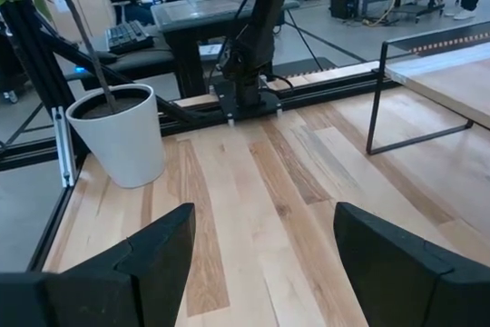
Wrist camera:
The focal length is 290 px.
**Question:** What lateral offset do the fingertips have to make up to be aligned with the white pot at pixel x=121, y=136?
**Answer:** 18.6 cm left

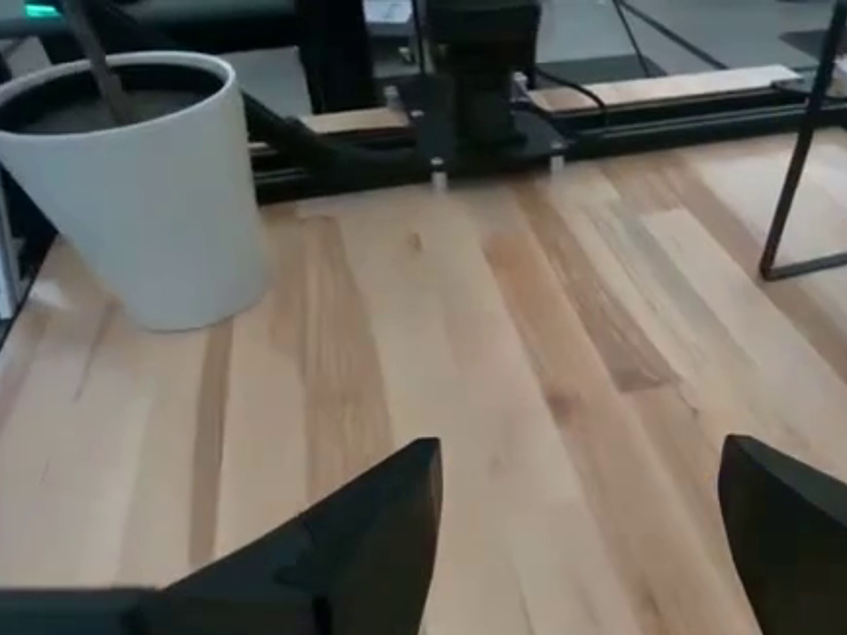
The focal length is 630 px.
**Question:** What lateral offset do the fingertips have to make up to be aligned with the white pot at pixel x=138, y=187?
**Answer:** 22.0 cm left

